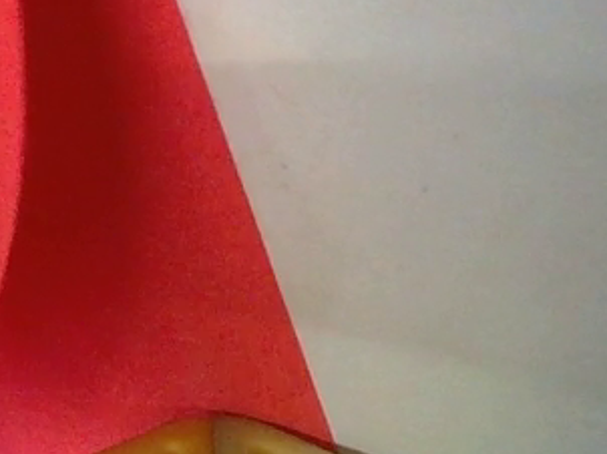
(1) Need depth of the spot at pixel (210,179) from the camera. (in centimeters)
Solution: Estimated at 7.4 cm.
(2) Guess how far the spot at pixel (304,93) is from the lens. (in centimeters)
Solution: Close to 6.5 cm.
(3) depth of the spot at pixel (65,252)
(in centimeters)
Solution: That's 9.1 cm.
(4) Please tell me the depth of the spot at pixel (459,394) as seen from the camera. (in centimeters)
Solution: About 7.3 cm from the camera.
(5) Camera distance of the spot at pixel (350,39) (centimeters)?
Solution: Maybe 6.0 cm.
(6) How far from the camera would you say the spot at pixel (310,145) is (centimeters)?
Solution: It's roughly 6.7 cm from the lens.
